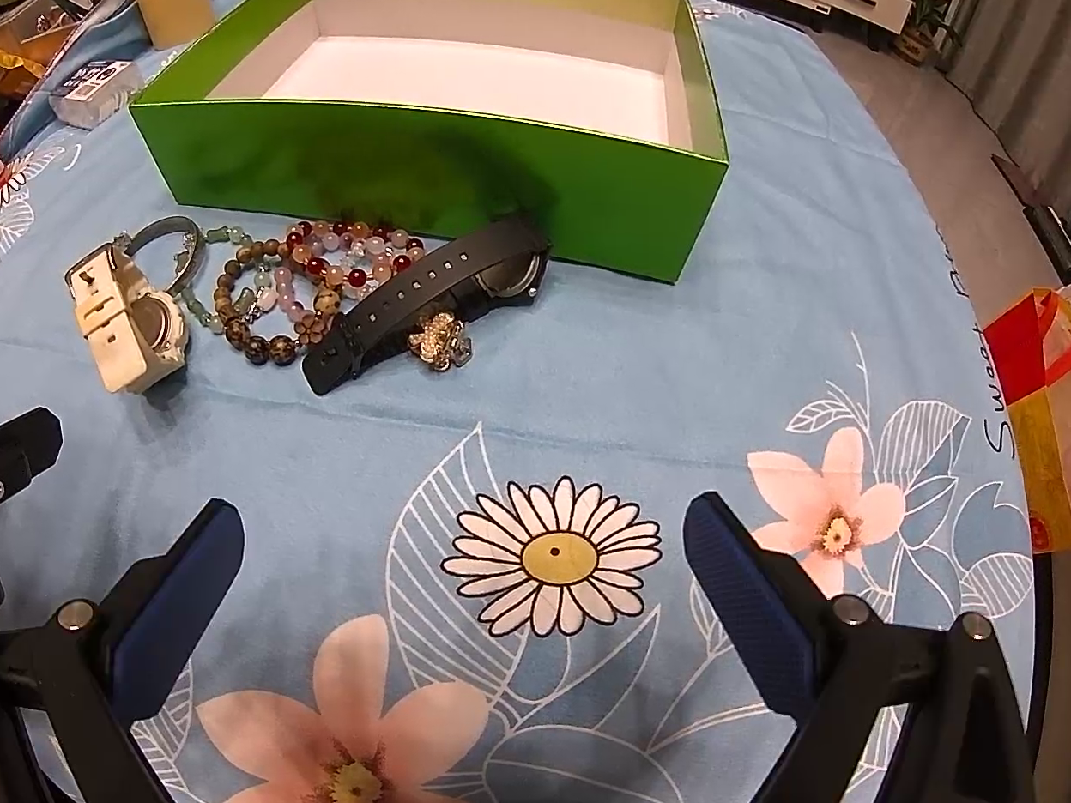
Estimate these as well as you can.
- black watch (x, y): (439, 298)
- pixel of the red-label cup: Red-label cup not found.
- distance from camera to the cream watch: 6.4 inches.
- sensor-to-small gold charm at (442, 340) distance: 7.9 inches.
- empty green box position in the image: (439, 168)
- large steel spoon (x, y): No large steel spoon visible.
